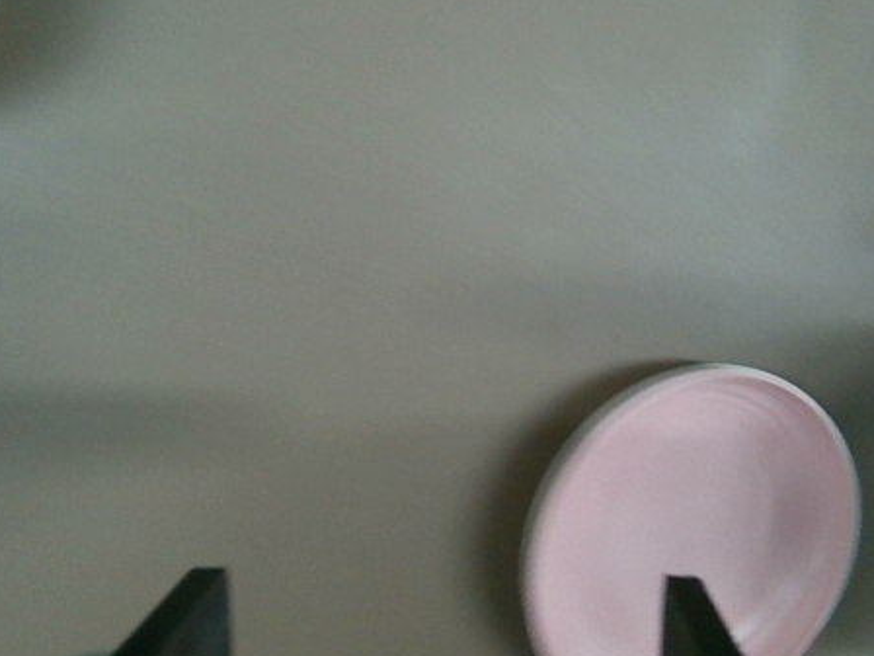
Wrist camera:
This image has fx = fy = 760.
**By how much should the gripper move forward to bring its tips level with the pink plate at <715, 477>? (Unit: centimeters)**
about 24.2 cm

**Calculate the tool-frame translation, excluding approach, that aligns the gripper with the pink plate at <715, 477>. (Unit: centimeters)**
right: 12.9 cm and down: 3.8 cm

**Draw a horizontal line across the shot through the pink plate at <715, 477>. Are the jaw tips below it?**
yes

